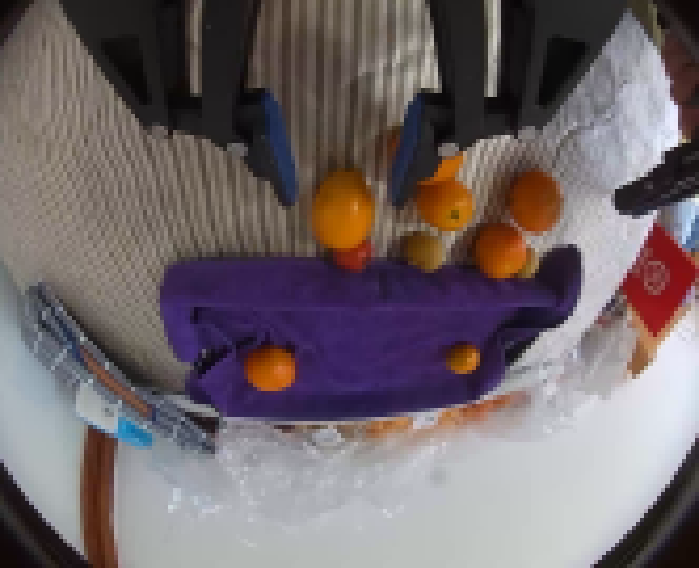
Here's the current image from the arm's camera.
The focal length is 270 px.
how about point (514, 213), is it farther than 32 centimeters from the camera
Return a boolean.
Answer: False
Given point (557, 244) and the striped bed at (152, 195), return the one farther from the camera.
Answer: point (557, 244)
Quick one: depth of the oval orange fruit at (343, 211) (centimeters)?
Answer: 12.5
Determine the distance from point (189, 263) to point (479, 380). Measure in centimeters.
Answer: 34.0
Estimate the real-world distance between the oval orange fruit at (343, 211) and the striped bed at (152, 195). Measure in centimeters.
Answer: 11.6
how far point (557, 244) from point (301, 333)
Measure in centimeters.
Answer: 23.9
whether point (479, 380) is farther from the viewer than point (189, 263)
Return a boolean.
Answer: True
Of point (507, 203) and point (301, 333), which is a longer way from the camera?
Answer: point (301, 333)
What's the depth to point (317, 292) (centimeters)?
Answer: 15.1
